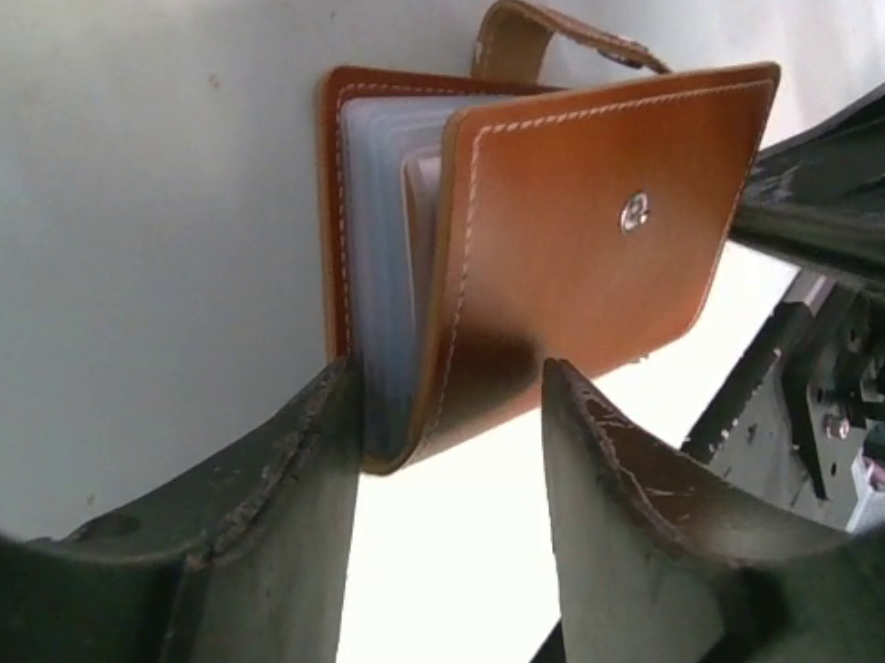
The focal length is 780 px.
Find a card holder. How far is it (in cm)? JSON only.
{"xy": [591, 175], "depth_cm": 13.4}
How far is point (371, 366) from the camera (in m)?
0.145
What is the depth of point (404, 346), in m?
0.135
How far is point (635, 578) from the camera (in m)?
0.068
